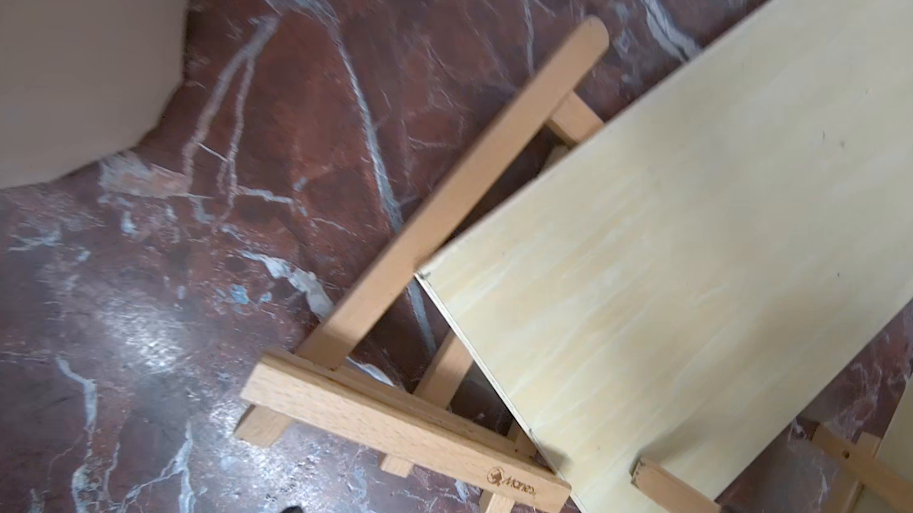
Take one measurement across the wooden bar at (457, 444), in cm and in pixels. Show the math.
Actual span ≈ 18.6 cm
Edges: (254, 369), (569, 486)
Apparent span = √((569 − 254)² + (486 − 369)²) = 336 px
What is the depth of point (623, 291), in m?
0.261
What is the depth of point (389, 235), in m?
0.242
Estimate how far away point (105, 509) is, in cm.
21.6
